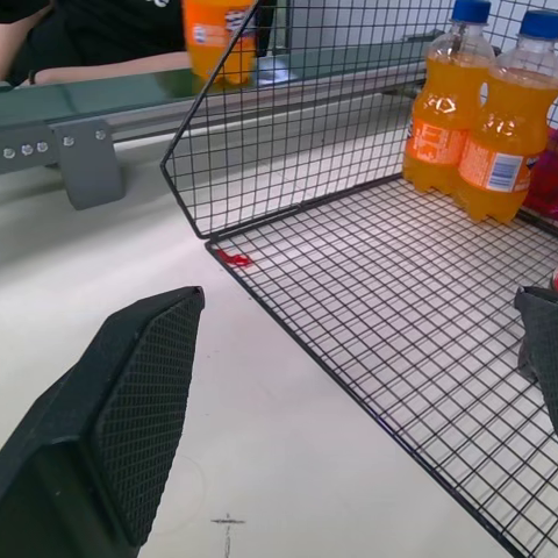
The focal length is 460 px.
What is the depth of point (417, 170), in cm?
42.8
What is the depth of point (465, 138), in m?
0.396
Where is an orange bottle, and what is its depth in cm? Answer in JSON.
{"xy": [506, 142], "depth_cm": 35.5}
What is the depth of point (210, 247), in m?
0.347
